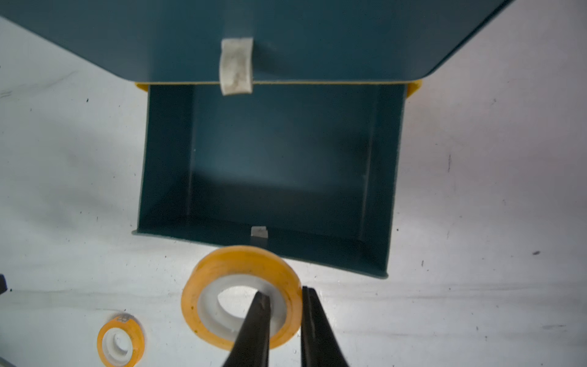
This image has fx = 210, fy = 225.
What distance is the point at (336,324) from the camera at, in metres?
Depth: 0.194 metres.
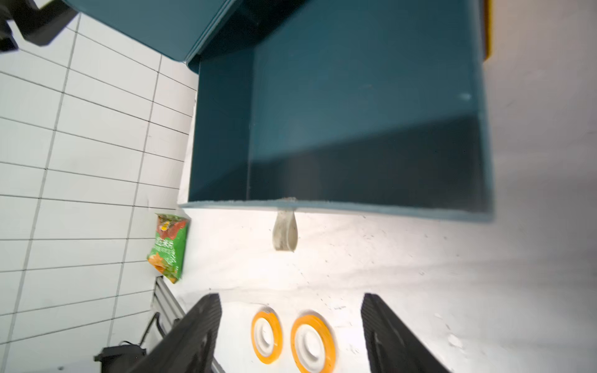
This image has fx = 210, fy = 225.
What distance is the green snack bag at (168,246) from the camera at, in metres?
Depth: 0.492 metres.
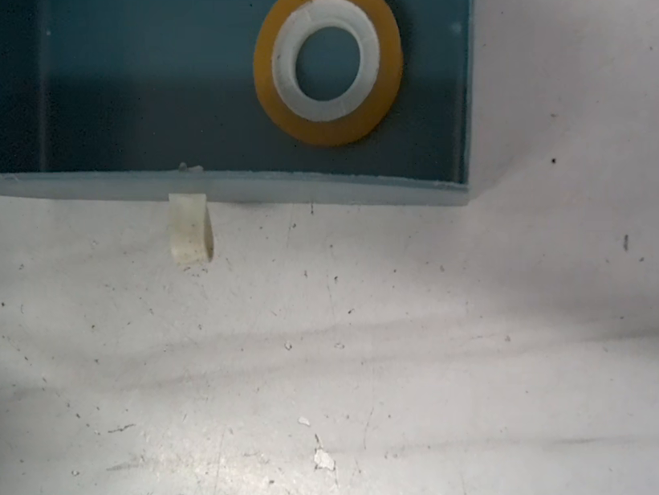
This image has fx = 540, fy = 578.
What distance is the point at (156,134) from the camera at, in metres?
Depth: 0.224 metres.
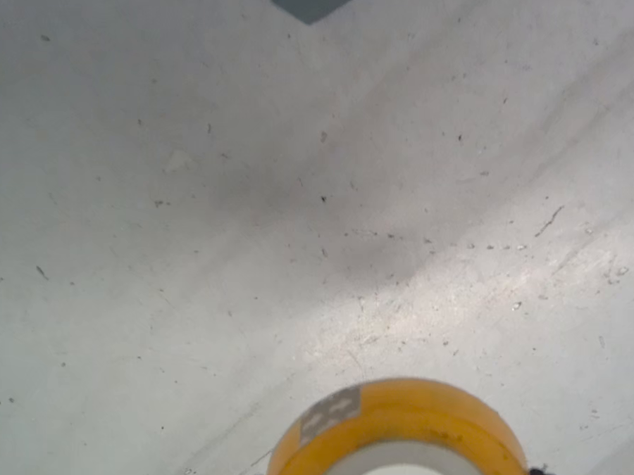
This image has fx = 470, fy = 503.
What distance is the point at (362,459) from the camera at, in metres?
Depth: 0.085 metres.
